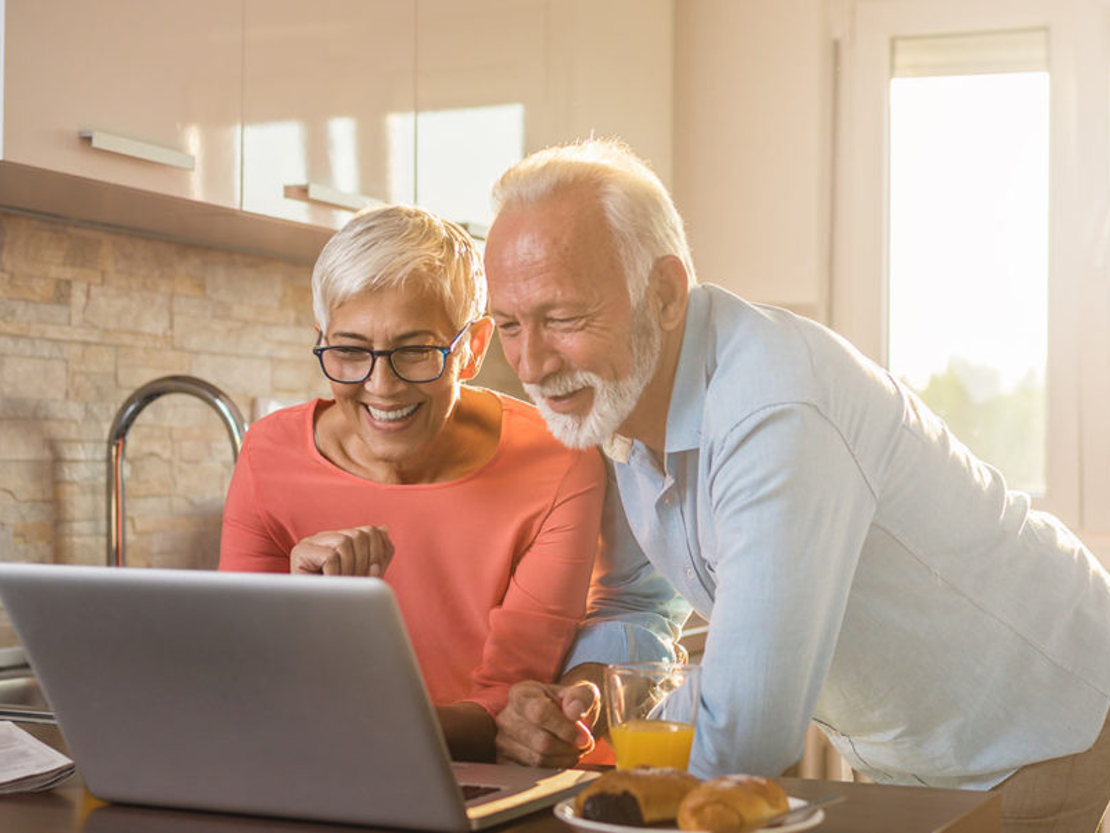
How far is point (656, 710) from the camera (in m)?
1.158
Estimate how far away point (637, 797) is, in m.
0.989
